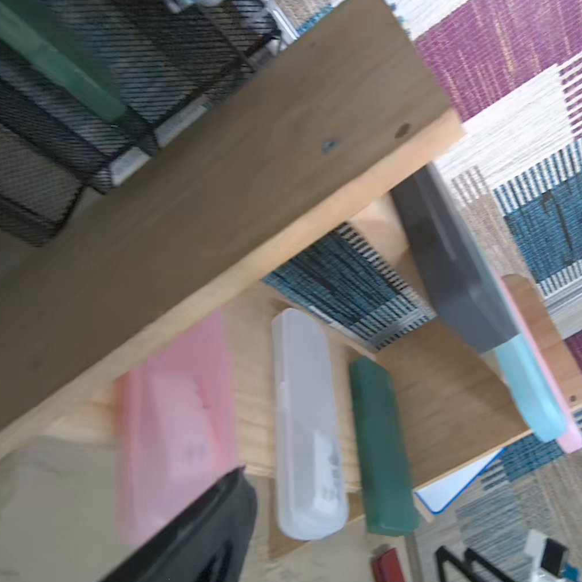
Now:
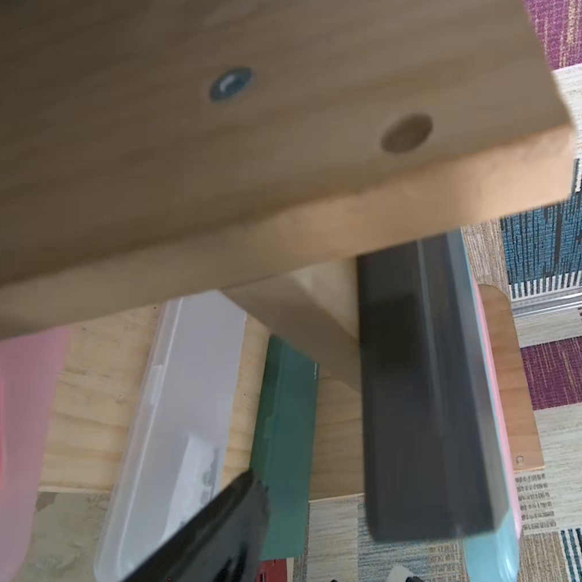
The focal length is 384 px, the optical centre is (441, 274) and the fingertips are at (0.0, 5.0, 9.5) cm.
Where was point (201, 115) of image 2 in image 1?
[322, 158]
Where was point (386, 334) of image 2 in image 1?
[419, 233]
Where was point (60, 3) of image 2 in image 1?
[219, 153]
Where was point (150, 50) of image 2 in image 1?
[282, 149]
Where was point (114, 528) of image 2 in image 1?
[283, 494]
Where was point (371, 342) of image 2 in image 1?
[414, 242]
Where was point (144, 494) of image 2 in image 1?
[296, 471]
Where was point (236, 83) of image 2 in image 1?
[331, 143]
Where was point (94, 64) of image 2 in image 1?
[259, 165]
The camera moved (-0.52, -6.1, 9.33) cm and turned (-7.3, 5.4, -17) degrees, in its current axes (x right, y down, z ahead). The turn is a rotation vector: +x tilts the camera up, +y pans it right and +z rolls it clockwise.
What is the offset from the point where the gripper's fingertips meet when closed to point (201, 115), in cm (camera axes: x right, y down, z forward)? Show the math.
In image 1: (322, 158)
Lens distortion: small
Corrected for the turn = (322, 158) rotated by (7.3, -5.4, 17) degrees = (324, 59)
Parallax in x = 324 - 201 = 123 px
Pixels from centre = 324 - 441 = -117 px
Depth = (focal length * move right - pixels from centre * move ahead) / parallax = (384 * (-0.52) - (-117) * 9.33) / 123 = (-199.68 - (-1091.61)) / 123 = 891.93 / 123 = 7.3 cm
Right of the camera: about -4.5 cm
Down from the camera: about -2.8 cm
Offset = (right, down, depth) - fingertips = (-4.5, -2.8, 7.3) - (0.0, 5.0, 9.5) = (-4.5, -7.8, -2.2) cm
If I closed now, would that point be between the fingertips? no
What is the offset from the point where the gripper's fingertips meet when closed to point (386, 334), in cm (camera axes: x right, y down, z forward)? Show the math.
In image 1: (419, 233)
Lens distortion: small
Corrected for the turn = (419, 233) rotated by (7.3, -5.4, 17) degrees = (403, 172)
Parallax in y = 172 - 334 = -162 px
Pixels from centre = 172 - 274 = -102 px
Depth = (focal length * move down - pixels from centre * move ahead) / parallax = (384 * (-6.1) - (-102) * 9.33) / (-162) = (-2342.4 - (-951.66)) / (-162) = -1390.74 / (-162) = 8.6 cm
Right of the camera = (x - centre x) * depth / focal length = (386 - 441) * 8.6 / 384 = -1.2 cm
Down from the camera = (y - centre y) * depth / focal length = (334 - 274) * 8.6 / 384 = 1.3 cm
Offset = (right, down, depth) - fingertips = (-1.2, 1.3, 8.6) - (0.0, 5.0, 9.5) = (-1.2, -3.7, -0.9) cm
If I closed now, would that point be between the fingertips? no
